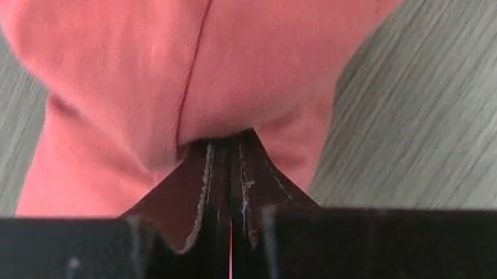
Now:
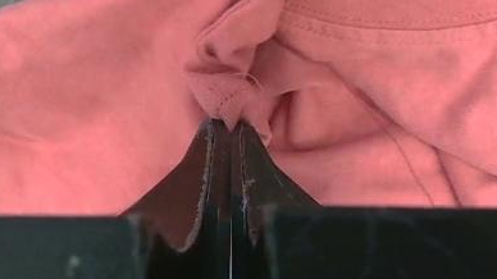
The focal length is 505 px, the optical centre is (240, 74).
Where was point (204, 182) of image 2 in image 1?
on the gripper
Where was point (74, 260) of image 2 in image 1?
on the gripper
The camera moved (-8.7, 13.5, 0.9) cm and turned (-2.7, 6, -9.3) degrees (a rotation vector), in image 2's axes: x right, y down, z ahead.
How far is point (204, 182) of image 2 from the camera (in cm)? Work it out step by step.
Match in image 1: it moves with the camera, so can't triangulate
Depth: about 9.7 cm
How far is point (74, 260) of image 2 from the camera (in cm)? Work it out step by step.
Match in image 1: it moves with the camera, so can't triangulate
Depth: about 3.2 cm
